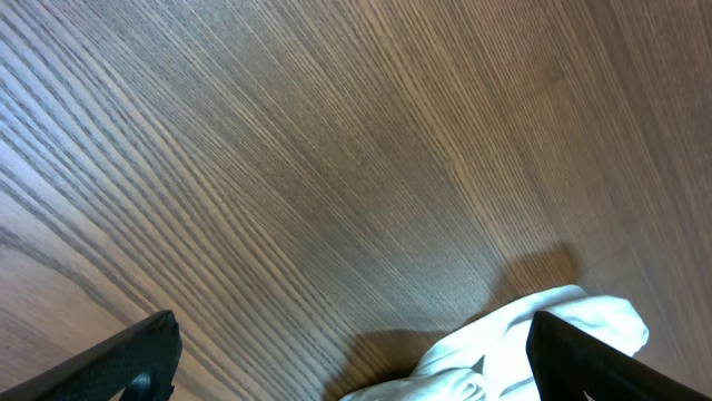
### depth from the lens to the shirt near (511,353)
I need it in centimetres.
29.5 cm.

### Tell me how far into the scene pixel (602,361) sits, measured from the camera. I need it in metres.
0.068 m.

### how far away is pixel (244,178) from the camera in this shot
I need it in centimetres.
21.9 cm.

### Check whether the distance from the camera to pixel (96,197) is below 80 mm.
Nope.

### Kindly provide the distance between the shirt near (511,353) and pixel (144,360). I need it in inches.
11.4 in.

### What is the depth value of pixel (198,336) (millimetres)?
250 mm.

